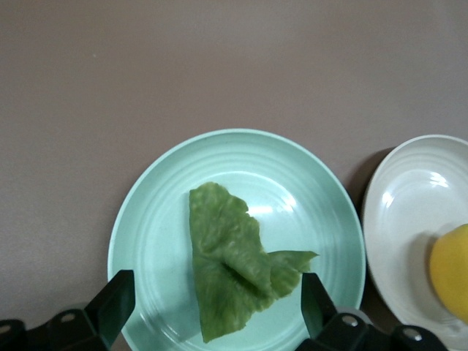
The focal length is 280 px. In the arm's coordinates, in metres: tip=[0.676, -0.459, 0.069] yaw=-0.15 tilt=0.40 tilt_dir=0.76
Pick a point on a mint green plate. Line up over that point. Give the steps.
Mint green plate: pixel (303, 208)
Going straight down, the gripper lands at: (206, 276)
Error right in the picture ≈ 0.084 m
Error up in the picture ≈ 0.051 m
Picture right, in the arm's axes = (cos(yaw), sin(yaw)) = (cos(-0.15), sin(-0.15)) = (0.989, -0.149)
Picture up, in the arm's axes = (-sin(yaw), cos(yaw)) = (0.149, 0.989)
Move = error right × picture right + error up × picture up = 0.084 × (0.989, -0.149) + 0.051 × (0.149, 0.989) = (0.091, 0.038) m
Target = tip + move = (0.676, -0.459) + (0.091, 0.038) = (0.767, -0.421) m
Length of the move = √(0.091² + 0.038²) = 0.099 m
Lined up before moving (within 0.02 m)? 0.099 ≥ 0.02, so no
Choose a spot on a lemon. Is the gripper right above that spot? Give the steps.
Lemon: pixel (449, 254)
Going straight down, the gripper lands at: (206, 276)
Error right in the picture ≈ 0.204 m
Error up in the picture ≈ 0.011 m
Picture right, in the arm's axes = (cos(yaw), sin(yaw)) = (cos(-0.15), sin(-0.15)) = (0.989, -0.149)
Picture up, in the arm's axes = (-sin(yaw), cos(yaw)) = (0.149, 0.989)
Move = error right × picture right + error up × picture up = 0.204 × (0.989, -0.149) + 0.011 × (0.149, 0.989) = (0.203, -0.020) m
Target = tip + move = (0.676, -0.459) + (0.203, -0.020) = (0.879, -0.479) m
Length of the move = √(0.203² + (-0.020)²) = 0.204 m
Lined up (within 0.02 m)? 0.204 ≥ 0.02, so no
